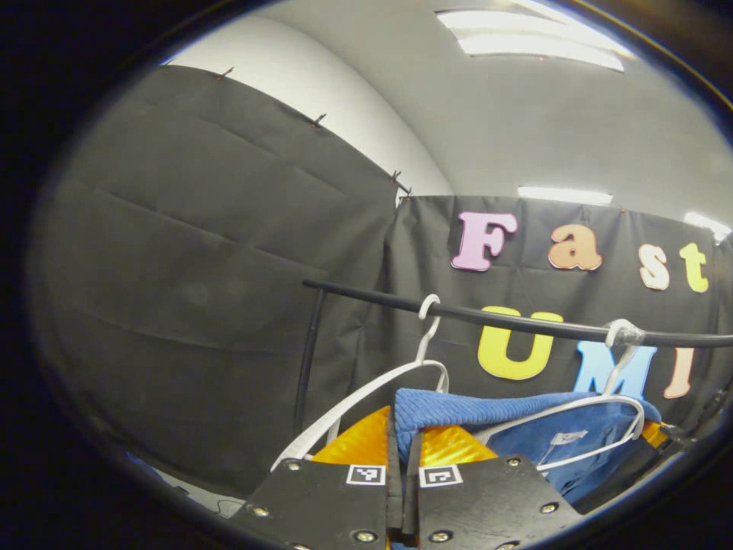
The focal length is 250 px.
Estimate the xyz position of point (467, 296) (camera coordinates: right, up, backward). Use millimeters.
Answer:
(459, -109, -1040)

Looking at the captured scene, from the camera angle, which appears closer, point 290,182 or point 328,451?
point 328,451

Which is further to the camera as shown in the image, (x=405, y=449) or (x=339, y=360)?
(x=339, y=360)

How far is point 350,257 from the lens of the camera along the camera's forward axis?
1.188 m

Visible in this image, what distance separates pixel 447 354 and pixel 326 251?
0.745 meters

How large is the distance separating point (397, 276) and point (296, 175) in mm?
734

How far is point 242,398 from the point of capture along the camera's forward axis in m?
0.745

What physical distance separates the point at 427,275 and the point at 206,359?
1052mm

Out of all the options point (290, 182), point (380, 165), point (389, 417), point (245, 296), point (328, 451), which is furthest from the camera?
point (380, 165)

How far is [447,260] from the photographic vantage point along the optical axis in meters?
1.153

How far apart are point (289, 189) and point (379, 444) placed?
1065mm

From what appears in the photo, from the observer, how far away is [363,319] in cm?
119.5

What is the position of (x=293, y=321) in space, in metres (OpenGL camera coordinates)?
(-0.302, -0.214, -0.951)

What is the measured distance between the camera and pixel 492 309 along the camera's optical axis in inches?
37.51

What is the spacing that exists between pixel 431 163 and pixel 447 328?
2.419 m

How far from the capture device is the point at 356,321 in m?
1.174

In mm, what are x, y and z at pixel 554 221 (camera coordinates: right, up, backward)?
(894, 308, -893)

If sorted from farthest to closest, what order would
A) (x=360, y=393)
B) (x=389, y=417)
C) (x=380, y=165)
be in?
(x=380, y=165), (x=360, y=393), (x=389, y=417)

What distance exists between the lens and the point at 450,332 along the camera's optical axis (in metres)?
0.999

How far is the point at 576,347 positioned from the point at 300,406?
99.7 centimetres

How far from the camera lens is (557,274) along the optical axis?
823 millimetres

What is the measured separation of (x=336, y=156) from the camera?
115.0cm

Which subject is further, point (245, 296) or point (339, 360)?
point (339, 360)
